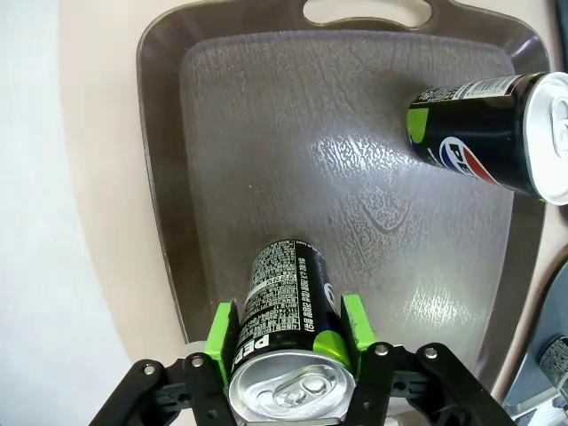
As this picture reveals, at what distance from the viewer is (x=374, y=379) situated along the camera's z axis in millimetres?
84

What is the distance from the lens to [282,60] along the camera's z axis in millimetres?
180

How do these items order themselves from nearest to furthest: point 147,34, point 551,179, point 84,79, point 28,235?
1. point 551,179
2. point 147,34
3. point 84,79
4. point 28,235

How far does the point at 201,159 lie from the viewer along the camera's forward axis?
0.655 feet

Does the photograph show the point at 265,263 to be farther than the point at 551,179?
Yes

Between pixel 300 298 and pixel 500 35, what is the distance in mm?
227

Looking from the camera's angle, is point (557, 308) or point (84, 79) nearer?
point (84, 79)

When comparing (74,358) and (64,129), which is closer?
(64,129)

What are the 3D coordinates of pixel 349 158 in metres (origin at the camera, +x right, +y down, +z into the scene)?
(0.039, -0.046, 0.202)

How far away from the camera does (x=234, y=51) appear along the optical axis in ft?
0.580

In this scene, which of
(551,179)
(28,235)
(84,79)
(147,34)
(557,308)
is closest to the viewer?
(551,179)

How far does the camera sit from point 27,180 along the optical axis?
0.651 ft

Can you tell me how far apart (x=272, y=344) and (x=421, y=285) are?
0.568 feet

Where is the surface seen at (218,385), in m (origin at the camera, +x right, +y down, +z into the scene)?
(-0.021, 0.046, 0.086)

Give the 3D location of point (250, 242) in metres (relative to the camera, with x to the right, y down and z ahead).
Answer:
(-0.027, 0.009, 0.221)

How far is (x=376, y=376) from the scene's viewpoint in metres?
0.086

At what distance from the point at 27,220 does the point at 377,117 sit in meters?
0.289

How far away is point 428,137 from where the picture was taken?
164 mm

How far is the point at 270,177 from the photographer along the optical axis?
0.674 feet

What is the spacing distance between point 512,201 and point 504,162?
151 millimetres

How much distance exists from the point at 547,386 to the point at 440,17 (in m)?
0.495

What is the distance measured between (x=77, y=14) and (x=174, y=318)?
0.828 feet

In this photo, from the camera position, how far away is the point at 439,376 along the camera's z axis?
84 mm
